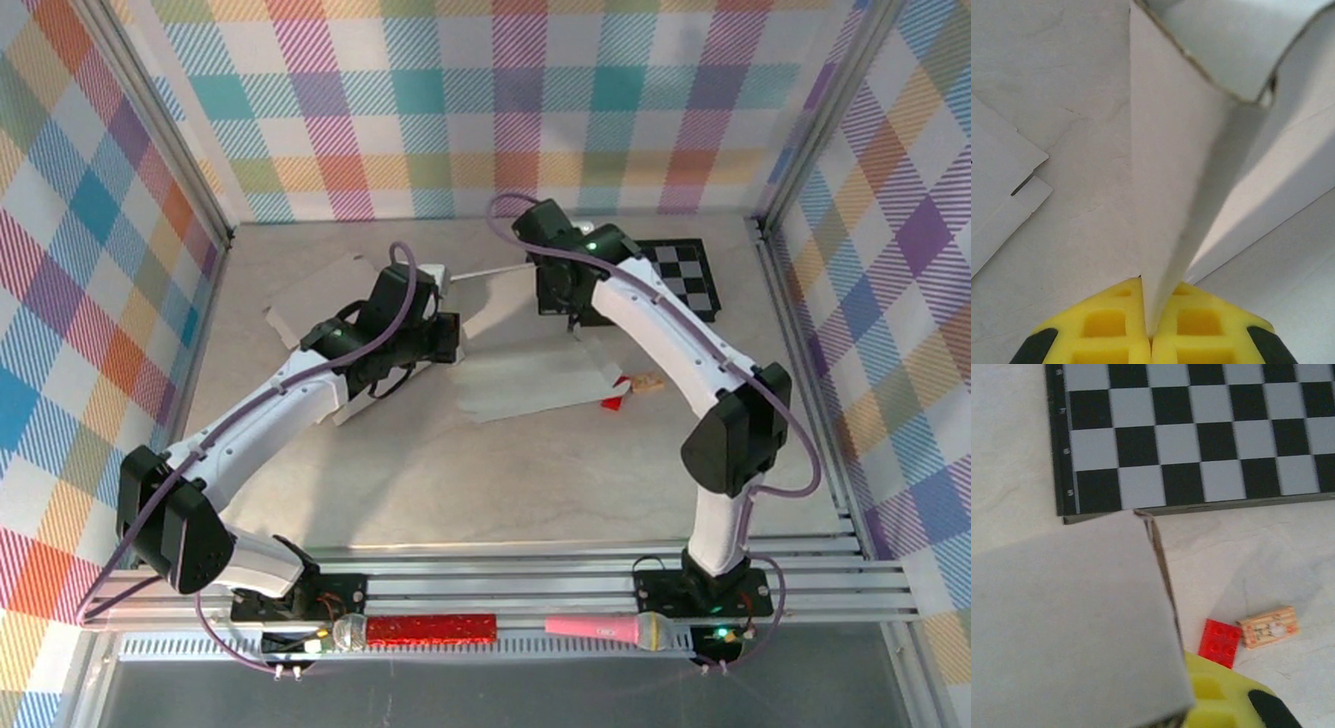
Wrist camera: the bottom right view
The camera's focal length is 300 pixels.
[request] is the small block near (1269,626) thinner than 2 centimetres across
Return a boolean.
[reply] false
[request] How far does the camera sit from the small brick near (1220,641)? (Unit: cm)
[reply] 29.1 centimetres
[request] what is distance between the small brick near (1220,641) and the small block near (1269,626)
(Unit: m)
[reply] 0.056 metres
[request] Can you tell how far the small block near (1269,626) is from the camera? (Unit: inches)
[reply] 12.0 inches
